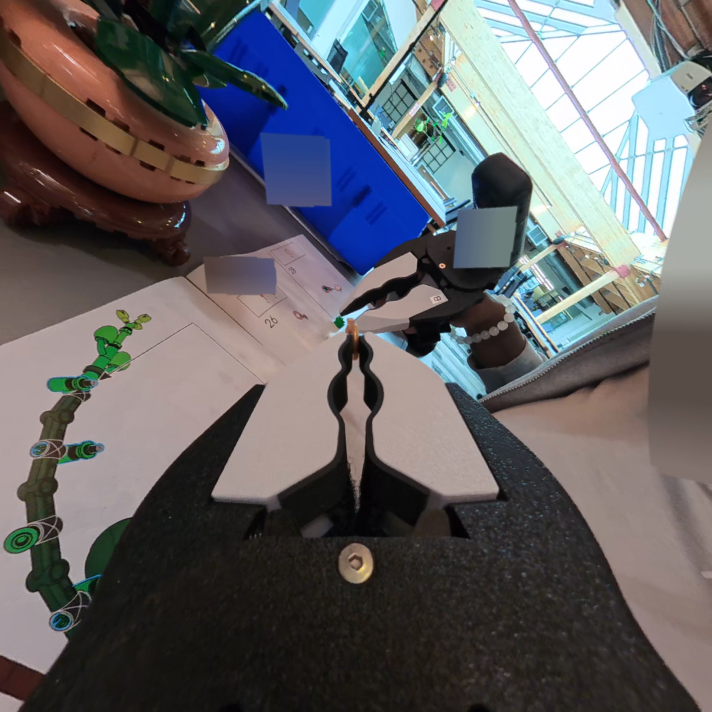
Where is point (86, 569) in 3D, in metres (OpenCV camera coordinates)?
(-0.077, 0.061, 0.086)

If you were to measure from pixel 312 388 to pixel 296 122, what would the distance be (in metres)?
0.319

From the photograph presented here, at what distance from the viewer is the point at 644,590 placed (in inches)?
6.57

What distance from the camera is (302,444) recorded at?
0.076 m

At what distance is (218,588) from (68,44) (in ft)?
0.558

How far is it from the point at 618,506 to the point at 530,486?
0.687 ft

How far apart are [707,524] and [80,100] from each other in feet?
1.172

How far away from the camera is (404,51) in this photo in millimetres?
3023

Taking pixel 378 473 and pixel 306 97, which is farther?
pixel 306 97

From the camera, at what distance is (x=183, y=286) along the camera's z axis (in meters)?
0.171

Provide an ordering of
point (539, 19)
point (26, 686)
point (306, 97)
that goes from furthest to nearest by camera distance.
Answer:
point (539, 19) → point (306, 97) → point (26, 686)

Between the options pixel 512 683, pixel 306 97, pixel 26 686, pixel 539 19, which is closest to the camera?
pixel 512 683

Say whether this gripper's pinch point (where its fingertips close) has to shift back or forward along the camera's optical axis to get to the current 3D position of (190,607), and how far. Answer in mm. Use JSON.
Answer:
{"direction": "back", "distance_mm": 99}

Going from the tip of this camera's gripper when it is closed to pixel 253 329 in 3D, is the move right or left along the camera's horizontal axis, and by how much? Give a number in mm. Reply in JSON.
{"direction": "left", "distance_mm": 66}

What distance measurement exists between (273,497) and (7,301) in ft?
0.421

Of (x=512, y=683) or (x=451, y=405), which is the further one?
(x=451, y=405)

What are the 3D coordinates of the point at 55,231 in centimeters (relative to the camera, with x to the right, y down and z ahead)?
(-13.8, -5.7, 13.7)

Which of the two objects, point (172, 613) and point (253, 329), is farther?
point (253, 329)

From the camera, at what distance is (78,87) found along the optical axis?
0.333 ft

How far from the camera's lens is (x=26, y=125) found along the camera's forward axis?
0.375 ft

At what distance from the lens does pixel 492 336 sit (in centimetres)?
32.7

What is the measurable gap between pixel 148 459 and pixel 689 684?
10.25 inches

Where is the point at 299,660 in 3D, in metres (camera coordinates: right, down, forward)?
(-0.008, 0.041, 0.040)

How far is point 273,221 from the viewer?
309mm

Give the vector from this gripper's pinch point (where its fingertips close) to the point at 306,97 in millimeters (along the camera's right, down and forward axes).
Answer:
(-47, -236, 139)

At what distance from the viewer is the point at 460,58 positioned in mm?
4917

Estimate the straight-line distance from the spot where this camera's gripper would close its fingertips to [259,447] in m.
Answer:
0.080
